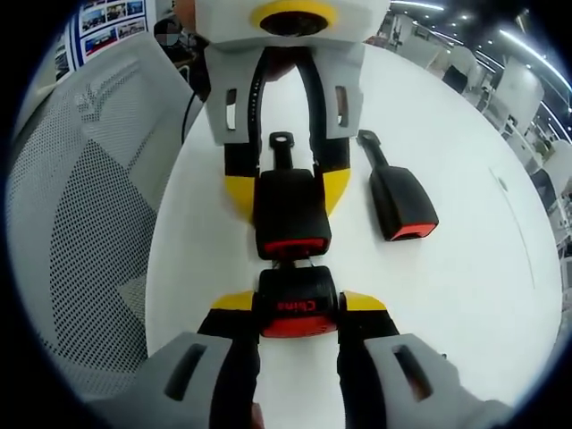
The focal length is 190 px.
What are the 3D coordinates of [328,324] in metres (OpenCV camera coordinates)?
(0.023, 0.069, 0.104)

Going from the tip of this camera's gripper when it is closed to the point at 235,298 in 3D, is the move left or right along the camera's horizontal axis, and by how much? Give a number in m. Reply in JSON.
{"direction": "left", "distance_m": 0.035}

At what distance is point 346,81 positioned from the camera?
8.9 cm

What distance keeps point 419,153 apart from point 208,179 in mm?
291

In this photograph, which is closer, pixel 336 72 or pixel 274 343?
pixel 336 72

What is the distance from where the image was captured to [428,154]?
233 mm

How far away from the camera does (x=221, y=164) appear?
19.9cm

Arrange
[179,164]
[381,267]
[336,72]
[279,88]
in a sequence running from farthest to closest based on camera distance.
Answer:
[279,88]
[179,164]
[381,267]
[336,72]

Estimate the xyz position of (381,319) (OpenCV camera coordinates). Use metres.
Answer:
(0.043, 0.049, 0.074)

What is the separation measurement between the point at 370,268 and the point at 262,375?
119 millimetres

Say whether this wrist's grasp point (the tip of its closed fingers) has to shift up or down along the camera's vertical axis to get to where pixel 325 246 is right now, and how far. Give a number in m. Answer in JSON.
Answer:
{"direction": "up", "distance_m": 0.040}

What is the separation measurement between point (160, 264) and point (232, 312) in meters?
0.101

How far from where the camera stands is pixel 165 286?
0.409 ft

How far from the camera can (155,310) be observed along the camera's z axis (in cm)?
11.2

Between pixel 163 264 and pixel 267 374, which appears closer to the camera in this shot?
pixel 267 374

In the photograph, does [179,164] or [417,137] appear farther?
[417,137]

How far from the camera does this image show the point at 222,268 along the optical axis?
0.453ft

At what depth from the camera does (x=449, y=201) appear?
0.193 metres

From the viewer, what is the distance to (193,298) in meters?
0.123

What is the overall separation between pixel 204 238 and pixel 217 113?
10.3 centimetres

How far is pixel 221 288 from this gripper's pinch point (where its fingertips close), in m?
0.058

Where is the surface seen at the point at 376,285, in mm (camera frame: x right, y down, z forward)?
(69, 56, 135)

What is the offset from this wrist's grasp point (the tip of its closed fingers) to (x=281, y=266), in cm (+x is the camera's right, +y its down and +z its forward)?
(-1.1, -2.4, 1.2)

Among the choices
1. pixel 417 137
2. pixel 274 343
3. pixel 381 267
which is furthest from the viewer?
pixel 417 137

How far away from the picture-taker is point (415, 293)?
0.132 m

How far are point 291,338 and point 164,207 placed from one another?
170 mm

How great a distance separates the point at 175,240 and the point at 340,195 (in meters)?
0.147
